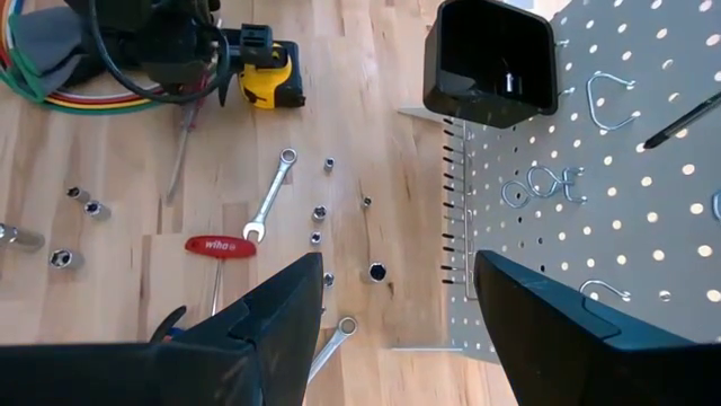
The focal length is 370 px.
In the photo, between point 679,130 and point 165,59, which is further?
point 165,59

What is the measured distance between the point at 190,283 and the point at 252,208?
11.1 cm

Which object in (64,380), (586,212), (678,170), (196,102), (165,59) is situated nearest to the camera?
(64,380)

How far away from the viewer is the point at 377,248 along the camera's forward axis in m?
0.474

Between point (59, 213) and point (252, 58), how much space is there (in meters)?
0.276

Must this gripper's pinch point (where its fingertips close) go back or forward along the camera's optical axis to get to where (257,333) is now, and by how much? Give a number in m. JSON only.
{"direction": "back", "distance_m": 0.048}

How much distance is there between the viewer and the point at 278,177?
46.4cm

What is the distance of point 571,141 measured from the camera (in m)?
0.317

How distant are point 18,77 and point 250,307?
0.530m

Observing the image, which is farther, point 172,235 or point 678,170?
point 172,235

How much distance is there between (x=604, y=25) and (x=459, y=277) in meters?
0.295

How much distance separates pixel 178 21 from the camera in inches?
13.48

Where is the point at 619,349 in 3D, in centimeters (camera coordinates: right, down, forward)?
(3.8, 2.2, 5.4)

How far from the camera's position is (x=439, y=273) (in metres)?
0.484

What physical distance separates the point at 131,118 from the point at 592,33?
0.505 meters

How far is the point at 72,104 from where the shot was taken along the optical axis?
0.428 meters

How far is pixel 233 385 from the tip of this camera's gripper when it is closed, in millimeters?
65

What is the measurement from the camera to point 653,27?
26.3 centimetres

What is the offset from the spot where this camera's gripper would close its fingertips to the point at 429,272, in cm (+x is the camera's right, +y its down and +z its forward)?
(7.2, 7.1, 37.2)

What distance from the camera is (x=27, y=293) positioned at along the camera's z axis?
1.232 feet

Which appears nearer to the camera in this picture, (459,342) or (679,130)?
(679,130)

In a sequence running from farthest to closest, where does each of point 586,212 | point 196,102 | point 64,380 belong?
1. point 196,102
2. point 586,212
3. point 64,380

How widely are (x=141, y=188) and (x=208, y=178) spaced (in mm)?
76

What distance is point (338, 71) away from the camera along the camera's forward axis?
1.731ft

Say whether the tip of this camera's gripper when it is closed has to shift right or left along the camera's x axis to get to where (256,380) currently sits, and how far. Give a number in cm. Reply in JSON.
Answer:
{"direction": "left", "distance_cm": 2.9}

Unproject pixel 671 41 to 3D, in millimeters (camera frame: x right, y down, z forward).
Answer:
(211, -113, 250)

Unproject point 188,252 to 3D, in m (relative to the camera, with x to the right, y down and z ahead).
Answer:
(-0.207, 0.055, 0.421)
